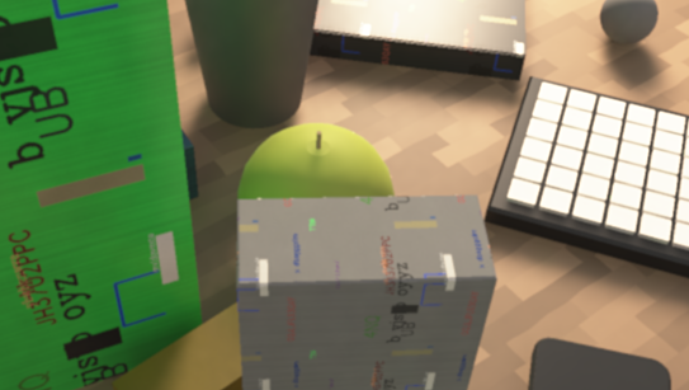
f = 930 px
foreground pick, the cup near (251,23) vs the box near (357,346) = the box
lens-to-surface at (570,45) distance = 0.662m
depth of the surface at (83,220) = 0.373m
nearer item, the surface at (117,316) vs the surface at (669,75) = the surface at (117,316)
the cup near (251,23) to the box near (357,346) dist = 0.252m
